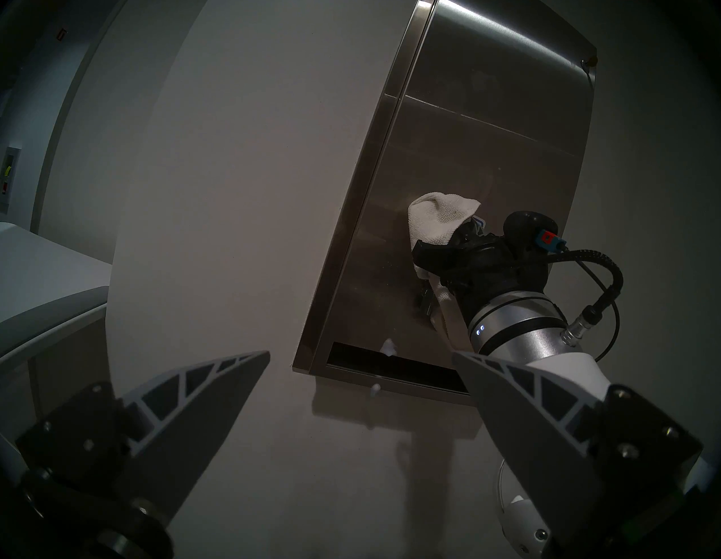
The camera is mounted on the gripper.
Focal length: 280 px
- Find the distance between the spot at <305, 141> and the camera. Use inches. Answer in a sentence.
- In camera coordinates, the spot at <305, 141> has a depth of 14.5 in.
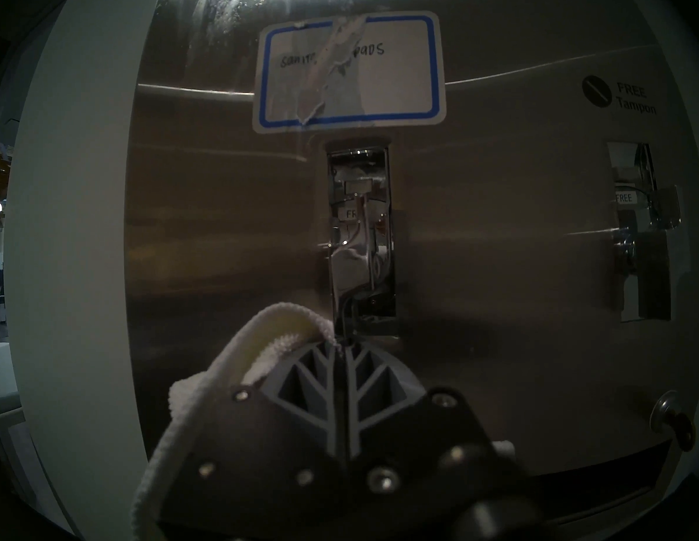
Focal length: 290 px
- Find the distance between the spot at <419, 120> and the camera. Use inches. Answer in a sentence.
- In camera coordinates, the spot at <419, 120> has a depth of 5.0 in.
